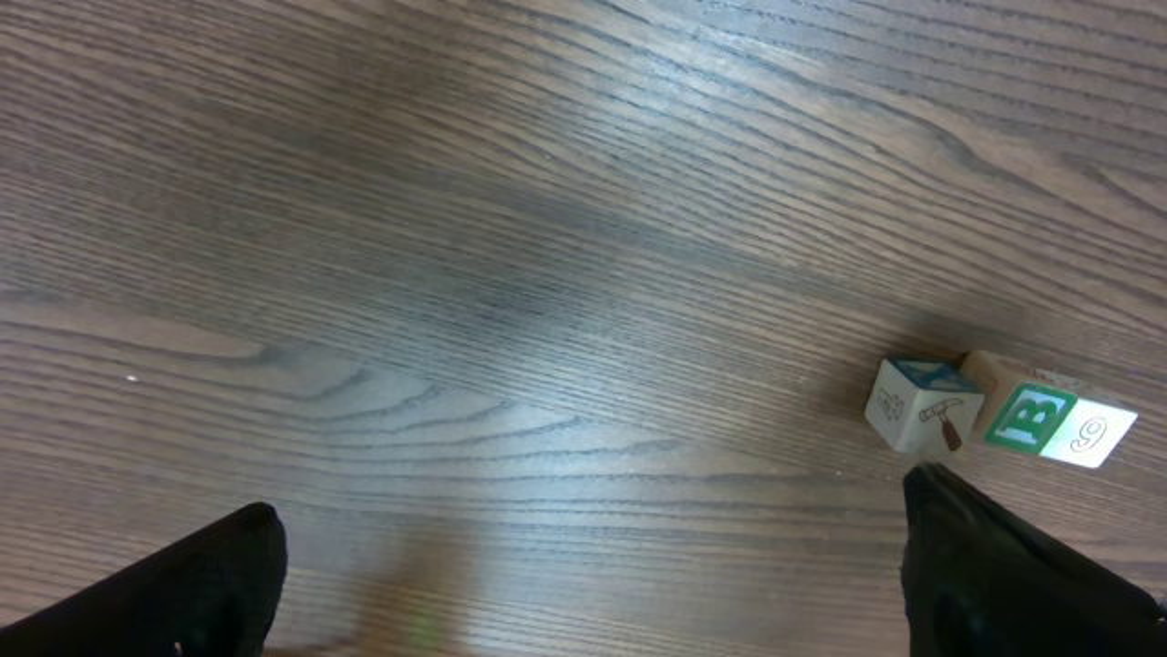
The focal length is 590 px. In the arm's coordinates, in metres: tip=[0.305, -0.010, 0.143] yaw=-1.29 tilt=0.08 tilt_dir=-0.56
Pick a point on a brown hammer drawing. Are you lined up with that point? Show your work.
Brown hammer drawing: at (938, 409)
Going straight down, the gripper lands at: (562, 264)
Offset right in the picture ≈ 0.151 m
Offset up in the picture ≈ -0.053 m
Picture right, in the arm's axes = (cos(yaw), sin(yaw)) = (cos(-1.29), sin(-1.29)) = (0.277, -0.961)
Picture up, in the arm's axes = (-sin(yaw), cos(yaw)) = (0.961, 0.277)
Move = offset right × picture right + offset up × picture up = 0.151 × (0.277, -0.961) + (-0.053) × (0.961, 0.277) = (-0.009, -0.160) m
New position = tip + move = (0.305, -0.010) + (-0.009, -0.160) = (0.296, -0.170) m
Distance to move = √((-0.009)² + (-0.160)²) = 0.160 m
Lined up (within 0.02 m)? 0.160 ≥ 0.02, so no
